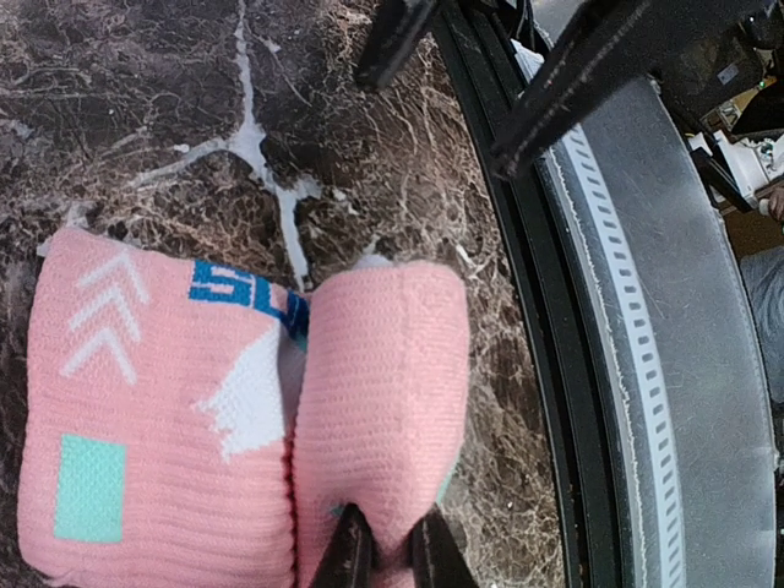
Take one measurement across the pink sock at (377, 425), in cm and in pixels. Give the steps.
True size ≈ 3.7 cm
Endpoints: (297, 417), (462, 434)
Apparent size = √((462 - 297)² + (434 - 417)²) = 166 px
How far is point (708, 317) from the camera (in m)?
0.311
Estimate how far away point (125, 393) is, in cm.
7.2
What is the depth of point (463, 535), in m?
0.128
